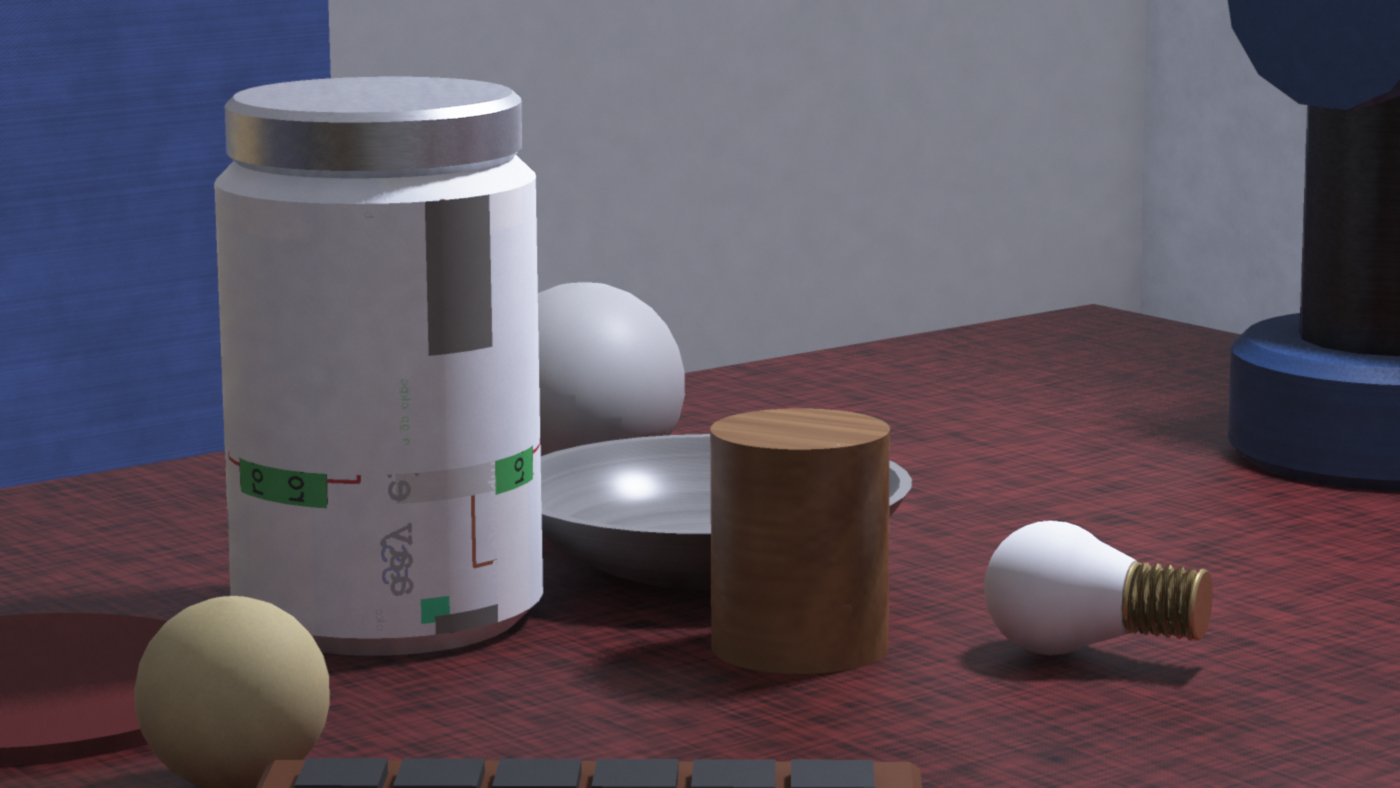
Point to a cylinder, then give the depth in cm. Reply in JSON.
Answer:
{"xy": [800, 540], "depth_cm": 74.7}

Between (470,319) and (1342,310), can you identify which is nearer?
(470,319)

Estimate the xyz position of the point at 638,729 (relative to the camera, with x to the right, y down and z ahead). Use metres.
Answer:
(-0.013, 0.073, 0.715)

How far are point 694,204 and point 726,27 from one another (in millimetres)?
249

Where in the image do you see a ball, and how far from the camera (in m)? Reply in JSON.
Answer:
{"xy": [231, 691], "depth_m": 0.657}

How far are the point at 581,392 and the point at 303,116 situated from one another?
17.6 centimetres

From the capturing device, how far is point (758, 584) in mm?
752

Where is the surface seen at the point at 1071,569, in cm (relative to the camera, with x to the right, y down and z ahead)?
(8.5, 4.0, 75.1)

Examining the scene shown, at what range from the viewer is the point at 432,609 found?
764 millimetres

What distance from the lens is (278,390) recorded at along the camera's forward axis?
29.77 inches

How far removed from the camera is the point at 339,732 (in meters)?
0.715

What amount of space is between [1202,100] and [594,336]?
409.2 cm

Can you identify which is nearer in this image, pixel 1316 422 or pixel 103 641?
pixel 103 641

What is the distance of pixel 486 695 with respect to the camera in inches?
29.12

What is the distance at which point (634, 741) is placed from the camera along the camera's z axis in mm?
708

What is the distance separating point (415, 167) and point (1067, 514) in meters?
0.237

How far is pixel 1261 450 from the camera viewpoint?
93.4 centimetres

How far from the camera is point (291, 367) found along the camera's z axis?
29.64 inches

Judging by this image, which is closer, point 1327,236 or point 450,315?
point 450,315
